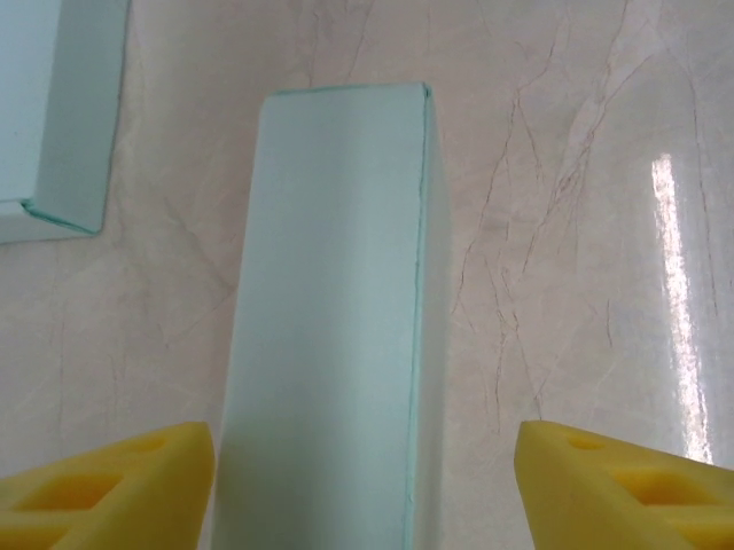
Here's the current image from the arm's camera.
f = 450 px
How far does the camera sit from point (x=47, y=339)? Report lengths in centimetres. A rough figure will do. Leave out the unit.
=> 23
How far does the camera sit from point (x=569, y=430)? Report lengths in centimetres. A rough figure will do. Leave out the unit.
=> 8
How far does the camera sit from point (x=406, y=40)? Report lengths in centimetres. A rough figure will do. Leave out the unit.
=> 22
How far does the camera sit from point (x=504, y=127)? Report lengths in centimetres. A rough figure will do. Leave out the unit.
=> 20
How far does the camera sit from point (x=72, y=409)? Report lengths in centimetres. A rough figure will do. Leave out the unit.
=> 22
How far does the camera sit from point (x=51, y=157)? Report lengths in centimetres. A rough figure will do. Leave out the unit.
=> 20
